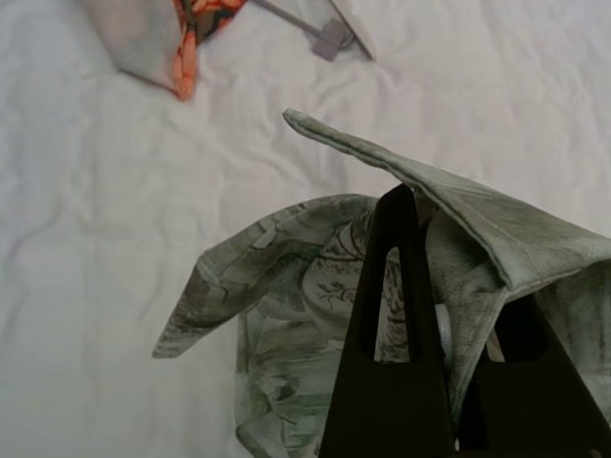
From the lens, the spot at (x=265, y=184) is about 57.7 cm away.
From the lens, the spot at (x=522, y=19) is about 71.8 cm away.
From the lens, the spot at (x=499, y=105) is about 65.8 cm away.
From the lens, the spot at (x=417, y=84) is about 65.2 cm away.
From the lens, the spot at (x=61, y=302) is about 50.1 cm away.
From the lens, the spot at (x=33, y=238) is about 51.9 cm away.
